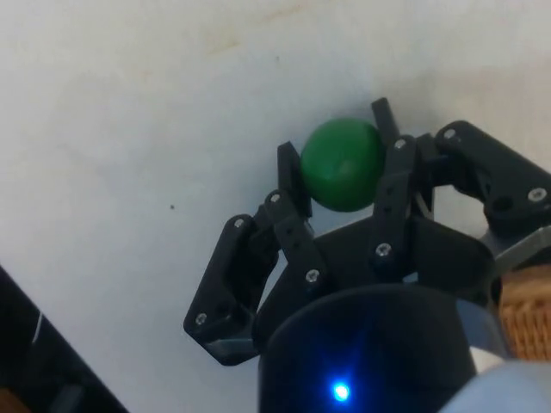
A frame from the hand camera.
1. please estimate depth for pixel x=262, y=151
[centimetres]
30.5cm.
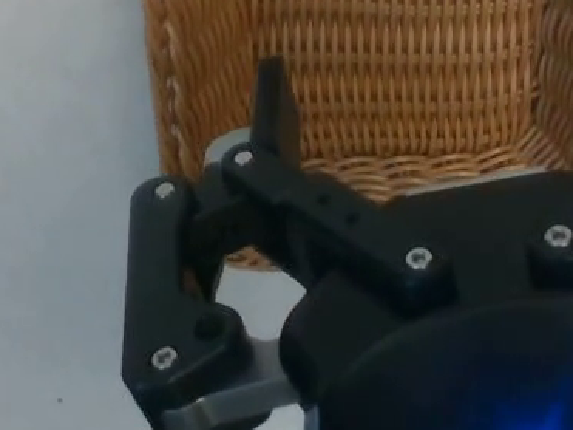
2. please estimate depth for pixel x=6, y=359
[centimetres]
57.2cm.
